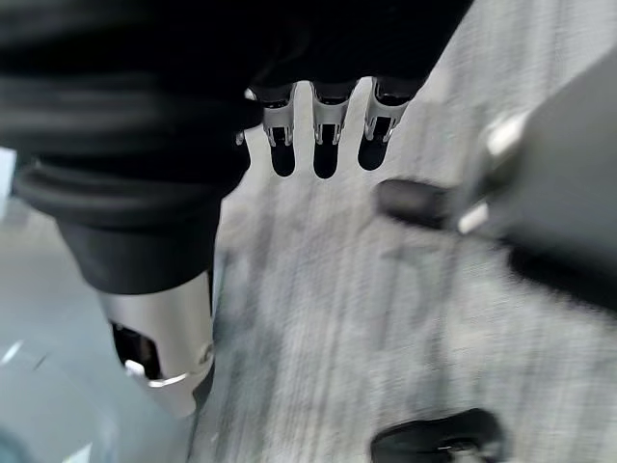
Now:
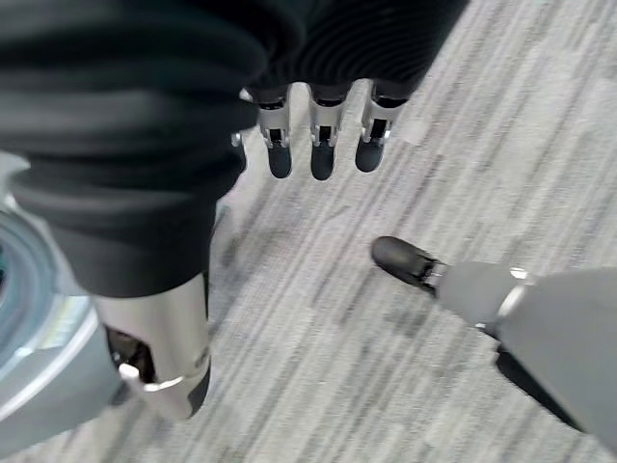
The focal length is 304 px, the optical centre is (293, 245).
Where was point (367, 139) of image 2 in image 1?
on the gripper
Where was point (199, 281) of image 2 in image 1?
on the gripper
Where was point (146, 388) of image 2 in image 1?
on the gripper
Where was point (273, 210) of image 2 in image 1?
[272, 248]
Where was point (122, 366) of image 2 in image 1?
on the gripper
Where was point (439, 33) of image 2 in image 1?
on the gripper
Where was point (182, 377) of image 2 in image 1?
on the gripper
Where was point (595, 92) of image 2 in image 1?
out of view
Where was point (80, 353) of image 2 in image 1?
out of view
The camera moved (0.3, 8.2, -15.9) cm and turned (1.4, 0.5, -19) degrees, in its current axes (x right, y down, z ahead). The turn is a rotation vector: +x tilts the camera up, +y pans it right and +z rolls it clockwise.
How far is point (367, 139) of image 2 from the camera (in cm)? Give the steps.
Same point in image 1: it moves with the camera, so can't triangulate
Depth by eye ≈ 16.7 cm
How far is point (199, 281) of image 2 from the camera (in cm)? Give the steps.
Same point in image 1: it moves with the camera, so can't triangulate
Depth by eye ≈ 7.4 cm
